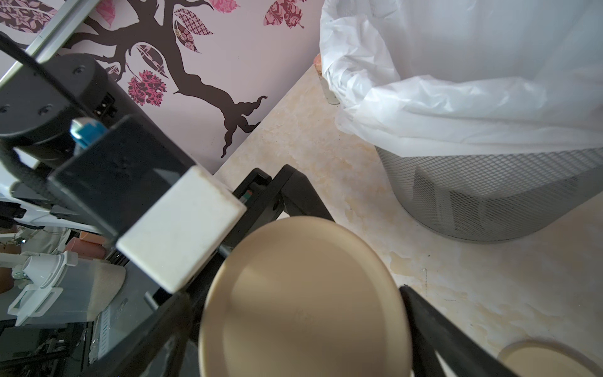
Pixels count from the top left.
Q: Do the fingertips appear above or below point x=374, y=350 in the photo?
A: Above
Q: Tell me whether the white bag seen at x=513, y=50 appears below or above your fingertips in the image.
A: Above
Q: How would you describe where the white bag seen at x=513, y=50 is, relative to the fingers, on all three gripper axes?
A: Right by 23.8 cm / up by 10.4 cm / forward by 20.4 cm
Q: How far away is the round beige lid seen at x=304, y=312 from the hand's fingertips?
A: Approx. 1.4 cm
